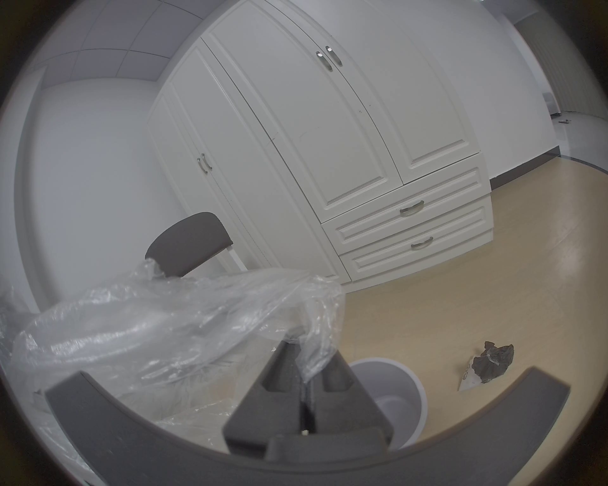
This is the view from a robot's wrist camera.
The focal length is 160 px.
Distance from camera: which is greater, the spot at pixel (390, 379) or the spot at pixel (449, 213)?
The spot at pixel (449, 213)
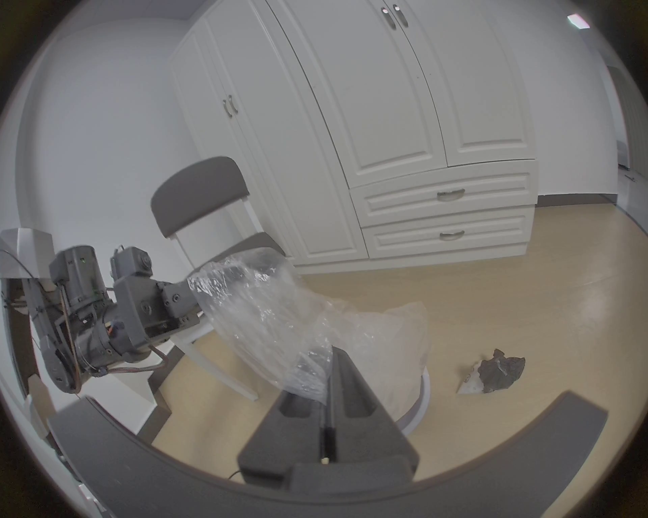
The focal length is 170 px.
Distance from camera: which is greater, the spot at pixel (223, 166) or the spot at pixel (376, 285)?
The spot at pixel (376, 285)
